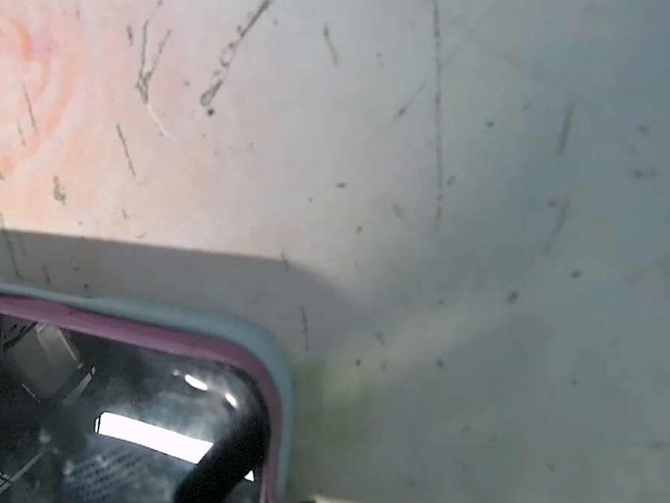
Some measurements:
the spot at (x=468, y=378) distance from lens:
101 millimetres.
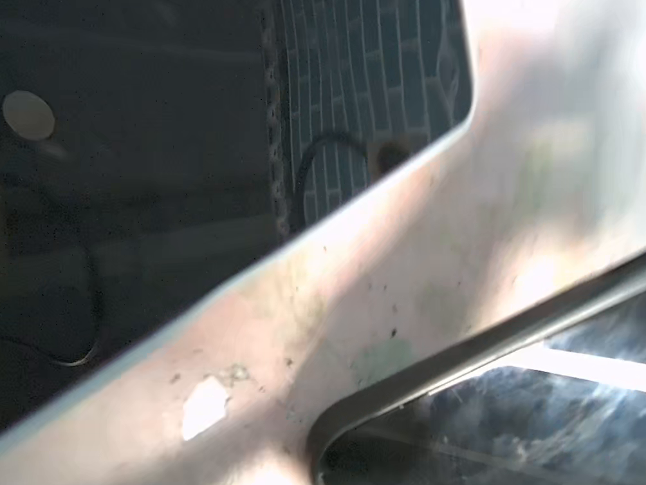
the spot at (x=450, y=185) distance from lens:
147 millimetres.
